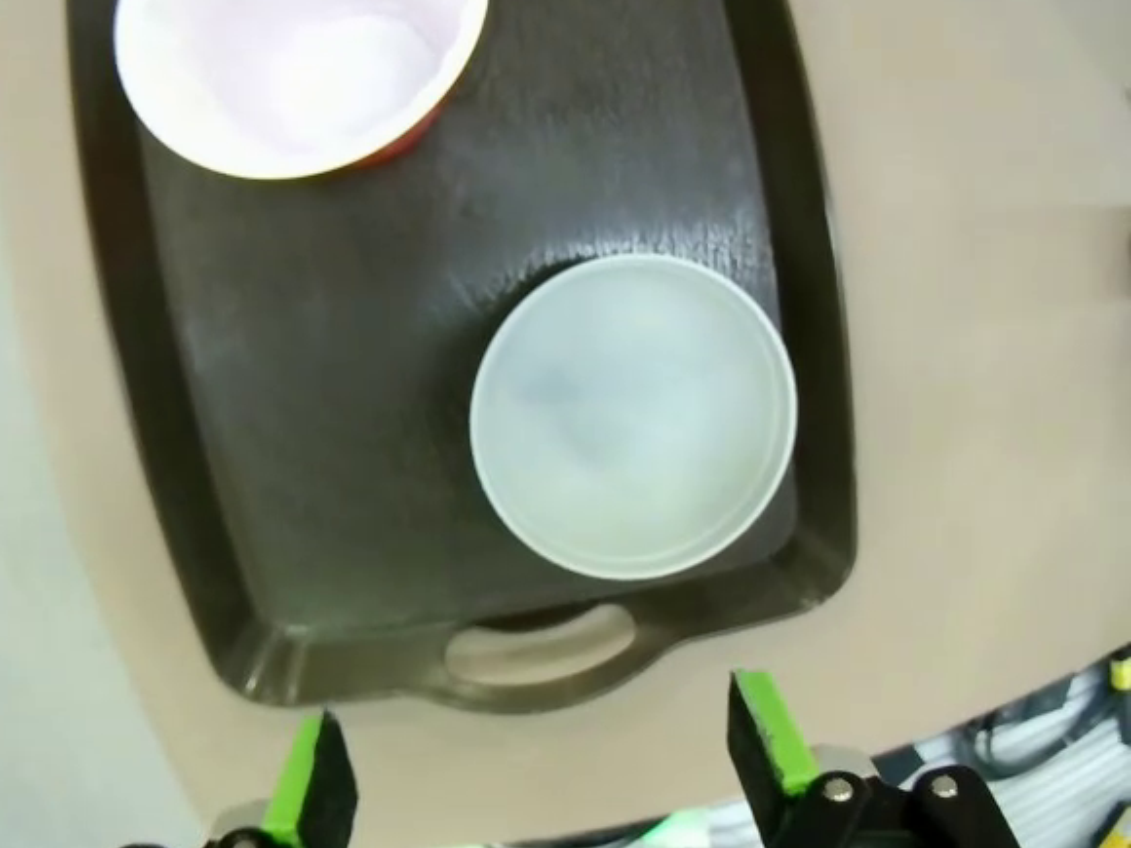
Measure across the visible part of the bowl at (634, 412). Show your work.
True span ≈ 11.8 cm
Edges: (633, 254), (633, 579)
Apparent span = 579 - 254 = 325 px
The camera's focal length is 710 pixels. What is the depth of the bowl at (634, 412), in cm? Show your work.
Depth = focal length · true span / apparent span = 710 · 11.8 / 325 = 25.8 cm
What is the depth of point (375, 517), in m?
0.29
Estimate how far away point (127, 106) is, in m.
0.23
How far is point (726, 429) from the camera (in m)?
0.26
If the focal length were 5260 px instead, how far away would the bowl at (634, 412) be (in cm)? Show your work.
Depth = focal length · true span / apparent span = 5260 · 11.8 / 325 = 191.0 cm
